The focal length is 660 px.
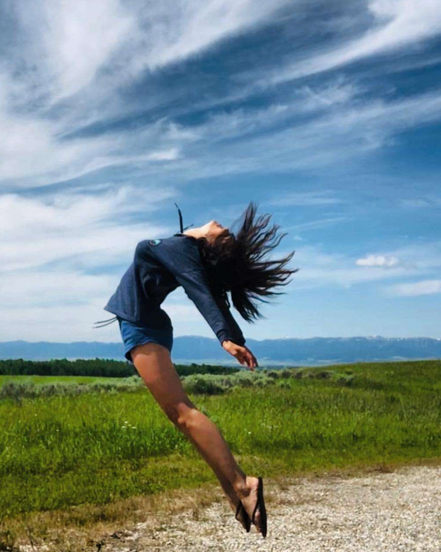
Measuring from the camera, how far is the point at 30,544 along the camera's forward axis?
6896 millimetres

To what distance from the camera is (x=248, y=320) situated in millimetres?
6520

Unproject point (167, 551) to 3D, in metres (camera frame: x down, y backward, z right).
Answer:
(2.85, -6.89, -0.55)

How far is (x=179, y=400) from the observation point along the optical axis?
17.3 feet

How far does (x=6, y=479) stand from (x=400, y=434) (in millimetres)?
9660

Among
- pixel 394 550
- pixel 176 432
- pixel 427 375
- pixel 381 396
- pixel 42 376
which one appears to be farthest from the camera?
pixel 427 375

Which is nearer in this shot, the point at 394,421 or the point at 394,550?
the point at 394,550

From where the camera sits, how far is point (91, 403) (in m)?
17.4

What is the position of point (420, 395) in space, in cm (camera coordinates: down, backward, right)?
(434, -2414, 725)

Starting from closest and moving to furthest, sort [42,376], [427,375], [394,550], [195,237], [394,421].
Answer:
[195,237] → [394,550] → [394,421] → [42,376] → [427,375]

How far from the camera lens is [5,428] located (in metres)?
13.3

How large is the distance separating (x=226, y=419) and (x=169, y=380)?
408 inches

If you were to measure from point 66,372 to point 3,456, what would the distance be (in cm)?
1778

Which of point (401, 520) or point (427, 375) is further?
point (427, 375)

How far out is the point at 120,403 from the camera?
17102mm

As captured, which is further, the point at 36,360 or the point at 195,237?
the point at 36,360

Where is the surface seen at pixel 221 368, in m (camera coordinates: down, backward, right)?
(4.22, -30.17, 0.04)

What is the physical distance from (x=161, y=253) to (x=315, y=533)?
4285mm

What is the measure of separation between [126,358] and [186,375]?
68.8 ft

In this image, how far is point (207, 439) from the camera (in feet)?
16.8

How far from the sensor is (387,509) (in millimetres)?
9162

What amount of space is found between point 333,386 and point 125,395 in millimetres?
9205

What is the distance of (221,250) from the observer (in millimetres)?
5892
